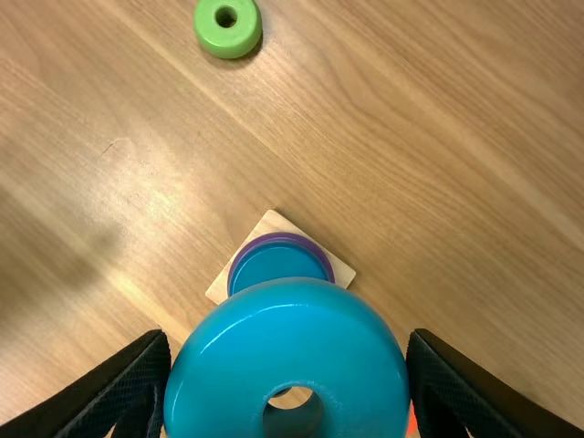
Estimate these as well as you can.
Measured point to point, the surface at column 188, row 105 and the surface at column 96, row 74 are 8.0 centimeters apart.
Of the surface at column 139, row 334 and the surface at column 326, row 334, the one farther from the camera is the surface at column 139, row 334.
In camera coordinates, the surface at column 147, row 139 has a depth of 28.8 centimeters.
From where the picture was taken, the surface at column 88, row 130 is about 28.7 centimeters away.
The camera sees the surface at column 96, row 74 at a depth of 28.7 centimeters.
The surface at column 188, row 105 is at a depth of 28.8 centimeters.
